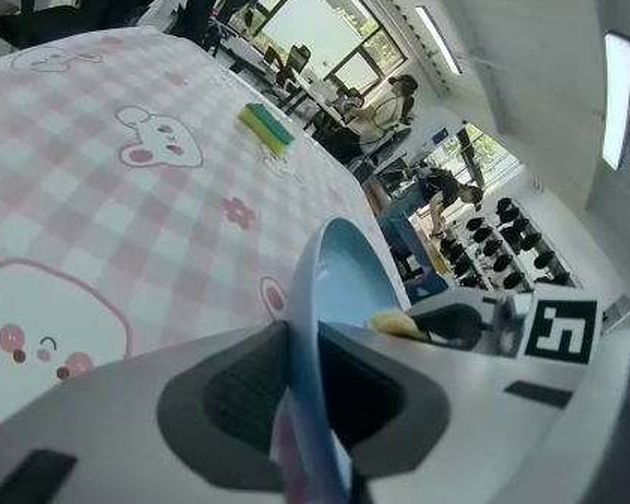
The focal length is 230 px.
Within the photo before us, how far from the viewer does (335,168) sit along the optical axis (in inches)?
20.89

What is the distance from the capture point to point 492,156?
406.6 cm

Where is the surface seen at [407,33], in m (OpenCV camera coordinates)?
(1.851, -3.888, 2.859)

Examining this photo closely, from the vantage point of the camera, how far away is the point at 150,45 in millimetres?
195

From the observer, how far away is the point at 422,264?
1907 millimetres

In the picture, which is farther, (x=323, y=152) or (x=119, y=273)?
(x=323, y=152)

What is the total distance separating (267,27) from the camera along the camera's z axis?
2741 mm

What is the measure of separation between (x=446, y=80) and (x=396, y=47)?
3.859 ft

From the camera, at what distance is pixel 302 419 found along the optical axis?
0.093 m

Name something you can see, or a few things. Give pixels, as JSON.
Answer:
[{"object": "plate", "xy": [339, 275]}]

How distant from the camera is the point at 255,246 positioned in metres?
0.191

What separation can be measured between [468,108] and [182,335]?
16.875 feet

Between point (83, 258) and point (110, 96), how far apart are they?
0.159m

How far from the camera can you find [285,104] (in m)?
1.916

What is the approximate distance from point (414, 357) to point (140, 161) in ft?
0.665

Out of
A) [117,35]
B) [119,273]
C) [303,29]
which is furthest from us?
[303,29]

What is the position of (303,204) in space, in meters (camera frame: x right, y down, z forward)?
(-0.015, -0.064, 0.301)

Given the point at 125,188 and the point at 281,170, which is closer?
the point at 125,188
